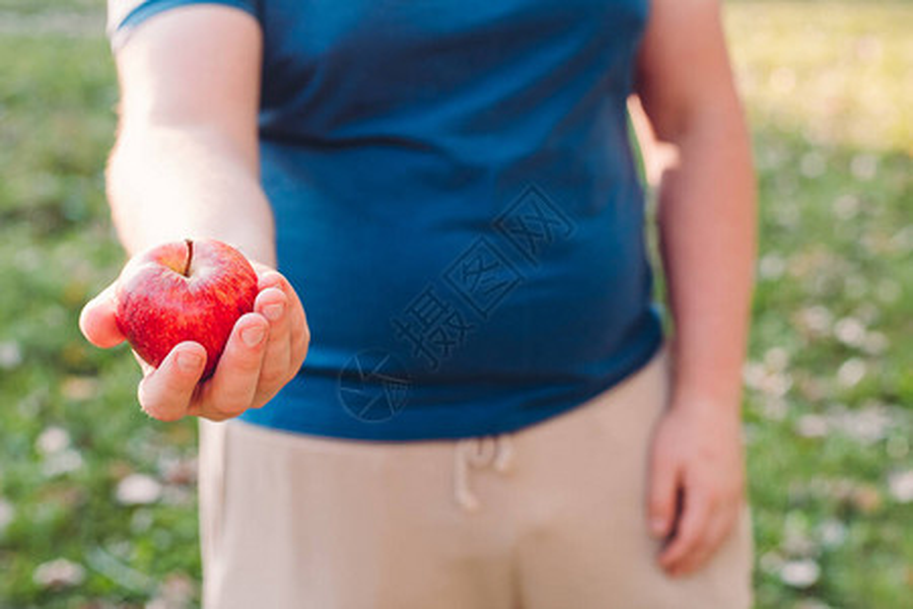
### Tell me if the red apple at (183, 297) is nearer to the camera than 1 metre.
yes

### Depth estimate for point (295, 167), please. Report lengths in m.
0.942

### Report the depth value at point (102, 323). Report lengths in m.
0.778

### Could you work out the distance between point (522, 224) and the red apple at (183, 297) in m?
0.218

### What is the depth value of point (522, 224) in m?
0.944

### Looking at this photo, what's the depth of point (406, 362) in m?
0.934

